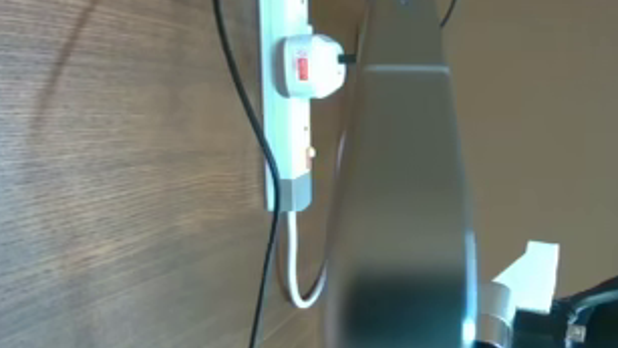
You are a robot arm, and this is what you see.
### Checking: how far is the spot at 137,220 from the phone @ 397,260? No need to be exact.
14 inches

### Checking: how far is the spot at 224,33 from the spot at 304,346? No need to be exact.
13 inches

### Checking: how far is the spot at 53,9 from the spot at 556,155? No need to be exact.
28 inches

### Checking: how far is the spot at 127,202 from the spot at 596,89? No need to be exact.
27 inches

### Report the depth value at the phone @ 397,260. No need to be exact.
2 inches

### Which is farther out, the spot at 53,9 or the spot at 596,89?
the spot at 596,89

